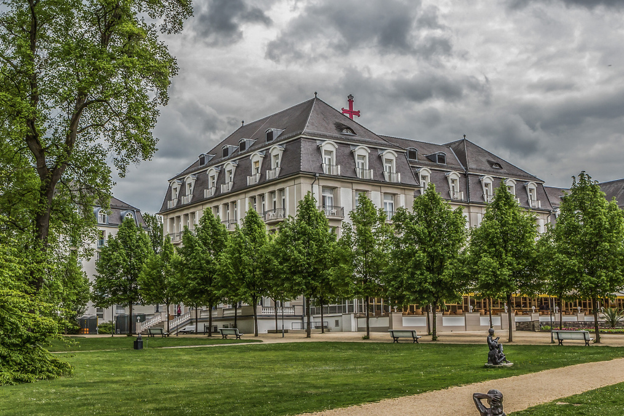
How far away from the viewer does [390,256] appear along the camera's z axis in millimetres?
38893

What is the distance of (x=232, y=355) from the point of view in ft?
99.0

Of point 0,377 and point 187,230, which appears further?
point 187,230

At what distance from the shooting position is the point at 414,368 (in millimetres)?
23018

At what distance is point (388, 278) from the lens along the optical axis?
3829 cm

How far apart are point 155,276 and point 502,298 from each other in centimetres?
2779

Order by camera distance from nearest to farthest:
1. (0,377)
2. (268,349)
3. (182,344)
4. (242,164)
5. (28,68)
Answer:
(0,377) < (28,68) < (268,349) < (182,344) < (242,164)

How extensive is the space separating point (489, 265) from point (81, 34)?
21.5 metres

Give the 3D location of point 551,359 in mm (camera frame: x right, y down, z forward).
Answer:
(8349, 5262, 25124)

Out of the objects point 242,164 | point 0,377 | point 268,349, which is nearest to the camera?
point 0,377

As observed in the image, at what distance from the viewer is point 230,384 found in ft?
61.6

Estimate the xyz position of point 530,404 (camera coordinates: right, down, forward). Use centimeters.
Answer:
(439, 393, 1447)

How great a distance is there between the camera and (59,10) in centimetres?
2497

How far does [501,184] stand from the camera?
122 feet

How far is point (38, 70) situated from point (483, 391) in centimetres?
1838

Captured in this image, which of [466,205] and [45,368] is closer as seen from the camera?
[45,368]

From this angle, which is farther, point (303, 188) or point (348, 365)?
point (303, 188)

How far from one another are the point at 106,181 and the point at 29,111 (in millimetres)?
4025

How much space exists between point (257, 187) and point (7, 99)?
125ft

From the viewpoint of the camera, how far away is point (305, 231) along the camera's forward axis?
42931 millimetres

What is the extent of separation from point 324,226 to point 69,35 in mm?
22447

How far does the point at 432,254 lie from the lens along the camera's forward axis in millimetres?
37163

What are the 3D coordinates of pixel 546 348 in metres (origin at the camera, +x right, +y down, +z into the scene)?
(10.08, 6.01, 30.94)
